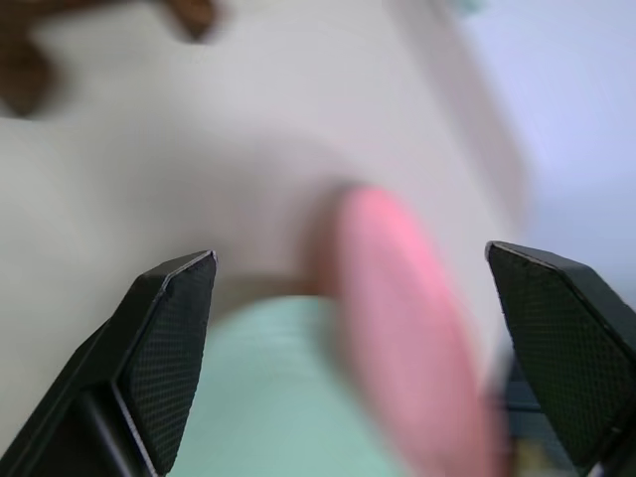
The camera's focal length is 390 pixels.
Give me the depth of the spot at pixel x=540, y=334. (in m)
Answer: 0.079 meters
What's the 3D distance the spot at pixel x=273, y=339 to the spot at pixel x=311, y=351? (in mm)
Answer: 27 millimeters
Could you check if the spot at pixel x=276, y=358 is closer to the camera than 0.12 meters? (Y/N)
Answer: N
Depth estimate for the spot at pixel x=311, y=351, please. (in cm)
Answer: 20.0 centimeters
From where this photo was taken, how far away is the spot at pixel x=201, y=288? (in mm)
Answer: 91 millimeters
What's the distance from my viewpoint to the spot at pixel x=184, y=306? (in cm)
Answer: 7.9 centimeters
